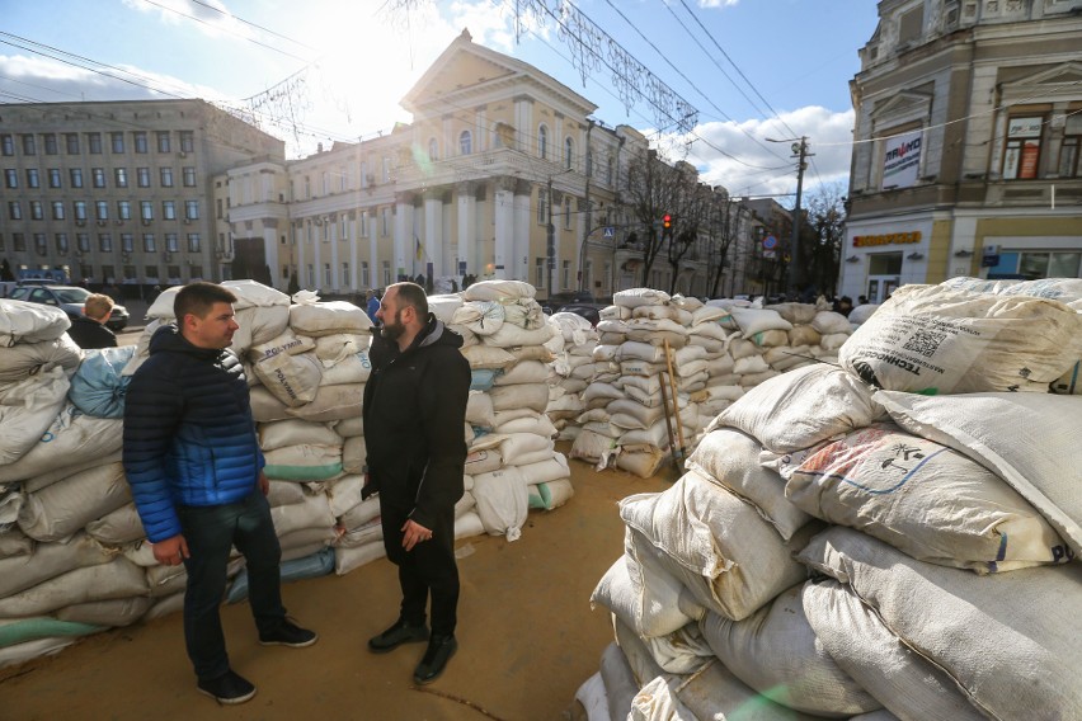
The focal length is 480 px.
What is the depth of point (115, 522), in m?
2.48
